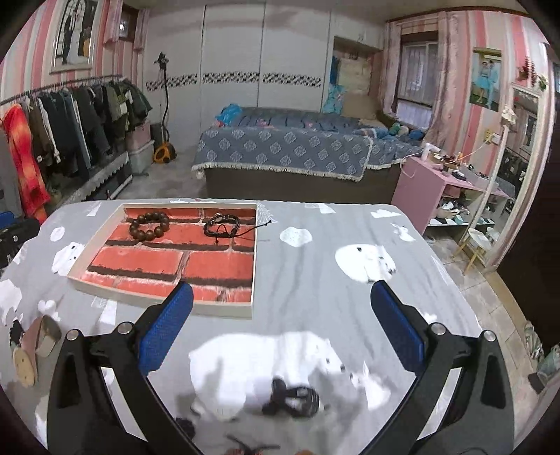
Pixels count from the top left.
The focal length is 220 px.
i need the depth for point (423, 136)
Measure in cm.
207.8 cm
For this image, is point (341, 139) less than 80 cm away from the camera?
no
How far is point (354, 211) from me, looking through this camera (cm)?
49.3 cm
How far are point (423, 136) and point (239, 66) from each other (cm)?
277.1 cm
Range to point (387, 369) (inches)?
7.6 in
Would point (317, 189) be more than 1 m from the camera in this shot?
yes
